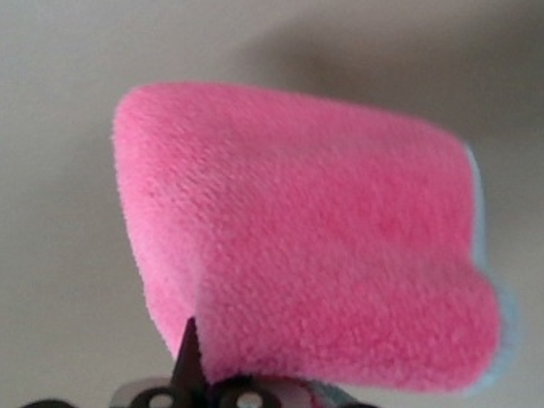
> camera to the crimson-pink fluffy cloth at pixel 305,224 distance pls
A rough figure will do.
Depth: 15 cm.
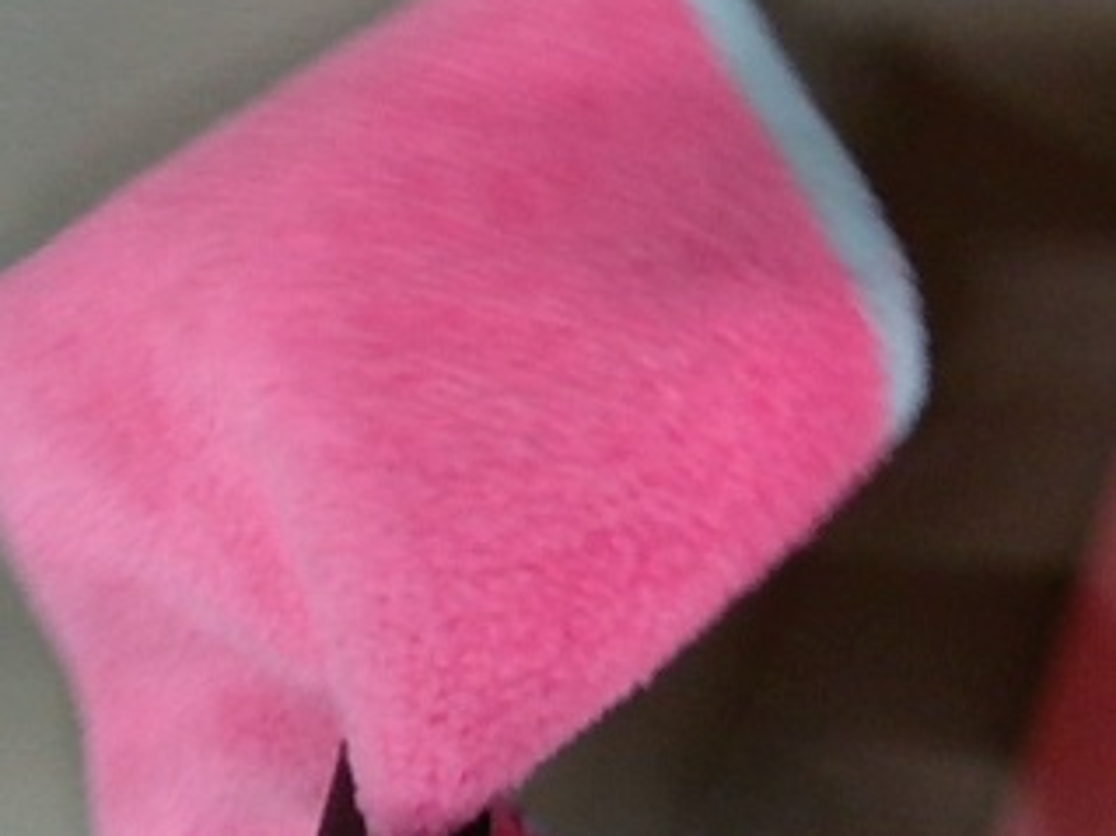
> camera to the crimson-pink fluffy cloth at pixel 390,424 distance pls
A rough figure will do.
Depth: 16 cm.
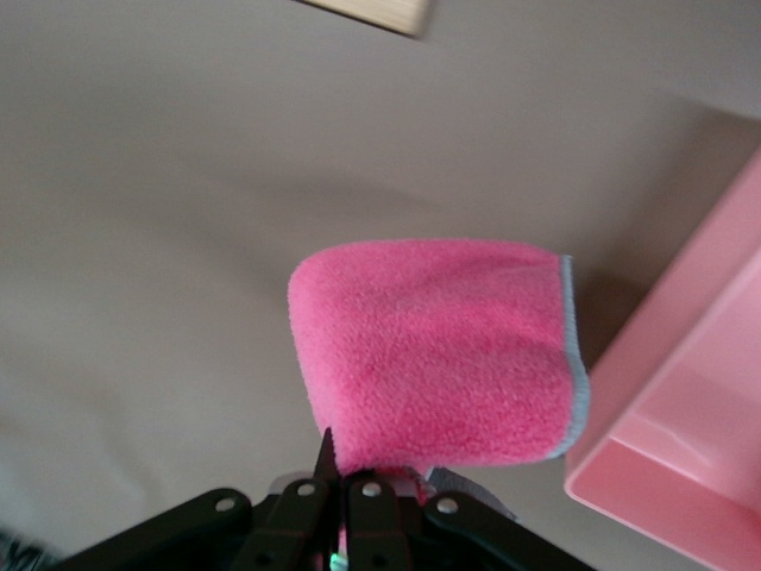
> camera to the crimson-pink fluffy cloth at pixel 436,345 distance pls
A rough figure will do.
Depth: 15 cm.
